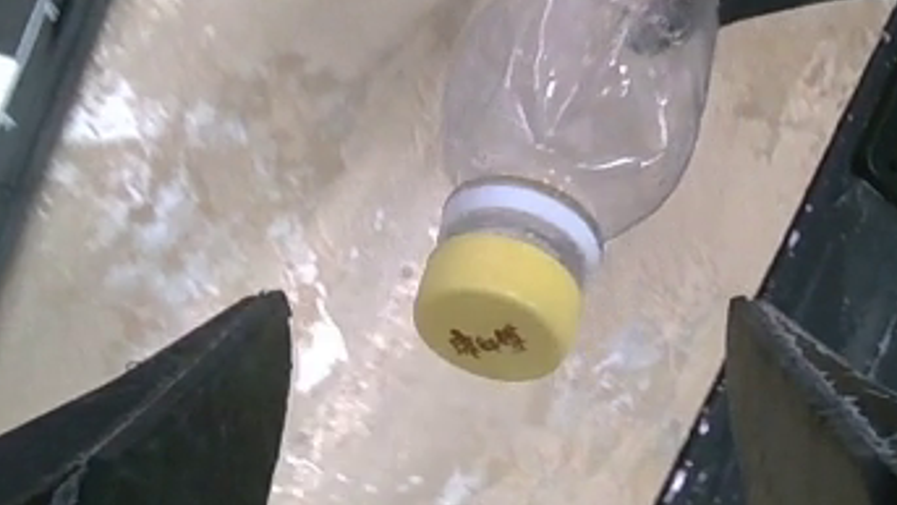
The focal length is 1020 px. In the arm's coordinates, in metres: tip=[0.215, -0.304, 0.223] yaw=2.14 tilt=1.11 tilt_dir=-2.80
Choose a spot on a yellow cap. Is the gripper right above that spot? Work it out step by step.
Yellow cap: pixel (500, 302)
Where the gripper would land: (425, 326)
Gap right in the image: about 0.011 m
Gap up in the image: about 0.005 m
Image right, in the arm's axes = (cos(yaw), sin(yaw)) = (cos(2.14), sin(2.14)) = (-0.539, 0.842)
Image up, in the arm's axes = (-sin(yaw), cos(yaw)) = (-0.842, -0.539)
Move = gap right * image right + gap up * image up = 0.011 * (-0.539, 0.842) + 0.005 * (-0.842, -0.539) = (-0.010, 0.007) m
Target = tip + move = (0.215, -0.304) + (-0.010, 0.007) = (0.205, -0.297) m
Distance to move = sqrt((-0.010)^2 + 0.007^2) = 0.012 m
Lined up (within 0.02 m)? 0.012 < 0.02, so yes
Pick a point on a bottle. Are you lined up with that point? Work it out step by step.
Bottle: pixel (581, 61)
Where the gripper would land: (425, 326)
Gap right in the image: about 0.030 m
Gap up in the image: about 0.053 m
Image right, in the arm's axes = (cos(yaw), sin(yaw)) = (cos(2.14), sin(2.14)) = (-0.539, 0.842)
Image up, in the arm's axes = (-sin(yaw), cos(yaw)) = (-0.842, -0.539)
Move = gap right * image right + gap up * image up = 0.030 * (-0.539, 0.842) + 0.053 * (-0.842, -0.539) = (-0.061, -0.003) m
Target = tip + move = (0.215, -0.304) + (-0.061, -0.003) = (0.154, -0.307) m
Distance to move = sqrt((-0.061)^2 + (-0.003)^2) = 0.061 m
Lined up (within 0.02 m)? 0.061 >= 0.02, so no
